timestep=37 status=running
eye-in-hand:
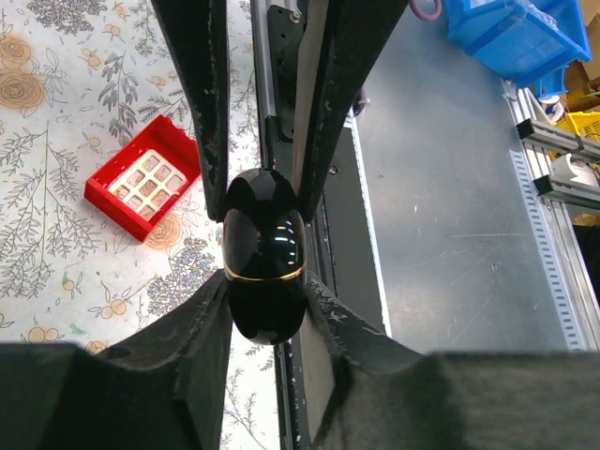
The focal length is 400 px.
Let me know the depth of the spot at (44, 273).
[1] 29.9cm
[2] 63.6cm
[1]
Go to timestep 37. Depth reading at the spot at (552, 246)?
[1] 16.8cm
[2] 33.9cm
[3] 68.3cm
[3]
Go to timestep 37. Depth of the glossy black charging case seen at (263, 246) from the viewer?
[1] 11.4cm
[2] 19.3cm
[1]
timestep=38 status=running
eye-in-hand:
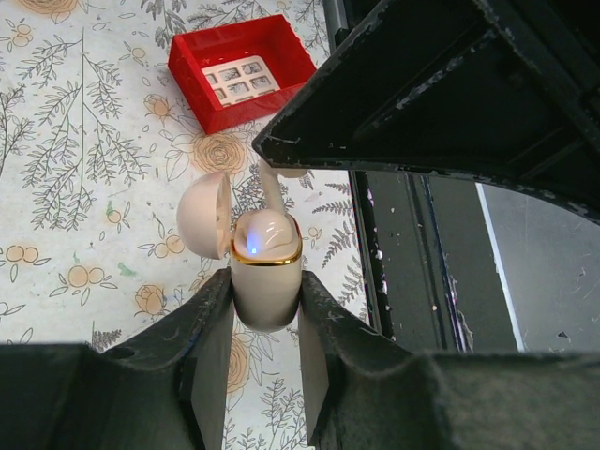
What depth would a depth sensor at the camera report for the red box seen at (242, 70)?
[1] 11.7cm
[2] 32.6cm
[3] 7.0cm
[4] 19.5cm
[2]
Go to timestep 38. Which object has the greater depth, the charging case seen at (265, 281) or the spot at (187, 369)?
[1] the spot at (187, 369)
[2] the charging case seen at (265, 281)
[2]
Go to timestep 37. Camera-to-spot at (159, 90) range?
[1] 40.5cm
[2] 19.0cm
[1]
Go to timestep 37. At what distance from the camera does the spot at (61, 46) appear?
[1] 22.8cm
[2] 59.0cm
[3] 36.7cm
[3]
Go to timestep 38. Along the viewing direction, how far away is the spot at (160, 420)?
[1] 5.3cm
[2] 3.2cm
[1]
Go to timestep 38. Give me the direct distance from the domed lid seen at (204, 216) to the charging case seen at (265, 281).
2.6cm
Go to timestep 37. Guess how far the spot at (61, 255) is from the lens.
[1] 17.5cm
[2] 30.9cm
[2]
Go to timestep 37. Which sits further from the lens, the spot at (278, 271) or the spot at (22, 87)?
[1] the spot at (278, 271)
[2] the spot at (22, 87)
[2]
